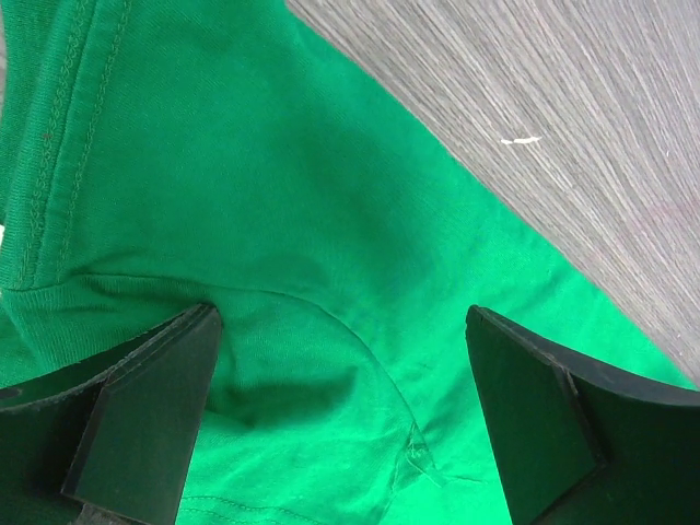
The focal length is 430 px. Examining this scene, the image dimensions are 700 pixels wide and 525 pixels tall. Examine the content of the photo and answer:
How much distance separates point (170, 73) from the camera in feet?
0.391

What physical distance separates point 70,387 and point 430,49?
15.2cm

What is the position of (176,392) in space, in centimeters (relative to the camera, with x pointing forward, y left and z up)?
(11.3, 4.6, -3.4)

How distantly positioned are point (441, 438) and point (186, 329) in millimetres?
154

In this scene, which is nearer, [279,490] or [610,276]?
[279,490]

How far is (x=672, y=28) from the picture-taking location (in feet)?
0.677

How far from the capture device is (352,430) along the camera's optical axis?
0.191 metres

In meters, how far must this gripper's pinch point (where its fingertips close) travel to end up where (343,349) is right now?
0.029

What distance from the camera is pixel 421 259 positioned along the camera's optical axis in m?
0.180

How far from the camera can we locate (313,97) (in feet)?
0.454

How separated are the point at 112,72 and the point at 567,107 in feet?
0.599

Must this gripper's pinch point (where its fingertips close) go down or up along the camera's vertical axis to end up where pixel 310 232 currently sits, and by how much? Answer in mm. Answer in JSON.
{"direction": "up", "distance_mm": 30}

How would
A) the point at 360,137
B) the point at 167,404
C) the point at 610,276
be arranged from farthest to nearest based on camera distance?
the point at 610,276 → the point at 360,137 → the point at 167,404

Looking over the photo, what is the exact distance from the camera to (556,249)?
0.215 metres

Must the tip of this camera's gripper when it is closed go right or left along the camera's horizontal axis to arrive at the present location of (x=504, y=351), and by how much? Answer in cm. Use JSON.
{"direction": "right", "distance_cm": 4.5}

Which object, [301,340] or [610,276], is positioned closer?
[301,340]

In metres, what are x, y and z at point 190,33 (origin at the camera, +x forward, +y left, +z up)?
(0.118, 0.044, 0.064)

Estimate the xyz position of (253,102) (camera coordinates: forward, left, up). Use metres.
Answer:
(0.131, 0.030, 0.050)

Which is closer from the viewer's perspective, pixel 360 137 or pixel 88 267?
pixel 88 267

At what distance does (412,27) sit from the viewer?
0.152 meters

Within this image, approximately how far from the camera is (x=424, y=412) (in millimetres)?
211

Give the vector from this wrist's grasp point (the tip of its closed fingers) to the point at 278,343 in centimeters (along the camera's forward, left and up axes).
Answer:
(1.0, 2.4, -1.1)

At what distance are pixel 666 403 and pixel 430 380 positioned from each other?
146mm

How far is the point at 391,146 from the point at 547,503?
4.71 inches

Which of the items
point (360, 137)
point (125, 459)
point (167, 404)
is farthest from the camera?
point (360, 137)

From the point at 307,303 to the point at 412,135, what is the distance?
74 millimetres

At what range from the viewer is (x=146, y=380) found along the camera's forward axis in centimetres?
9.6
